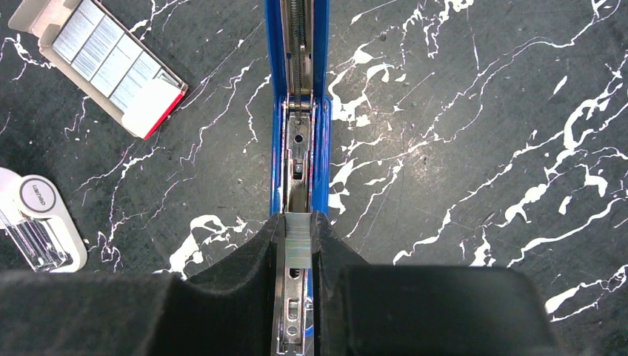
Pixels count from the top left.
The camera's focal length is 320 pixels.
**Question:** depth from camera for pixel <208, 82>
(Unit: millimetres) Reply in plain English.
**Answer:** In camera coordinates, pixel <208, 82> has a depth of 179 millimetres.

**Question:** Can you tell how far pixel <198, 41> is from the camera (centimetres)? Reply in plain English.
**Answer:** In this image, the depth of pixel <198, 41> is roughly 17.4 centimetres.

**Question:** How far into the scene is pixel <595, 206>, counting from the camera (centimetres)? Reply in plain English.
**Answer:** Measured from the camera, pixel <595, 206> is 18.6 centimetres away.

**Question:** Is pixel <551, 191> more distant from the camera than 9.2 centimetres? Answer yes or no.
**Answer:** Yes.

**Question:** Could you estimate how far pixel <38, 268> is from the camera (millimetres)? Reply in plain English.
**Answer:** Measured from the camera, pixel <38, 268> is 192 millimetres away.

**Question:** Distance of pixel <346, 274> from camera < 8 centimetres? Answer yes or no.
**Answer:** Yes.

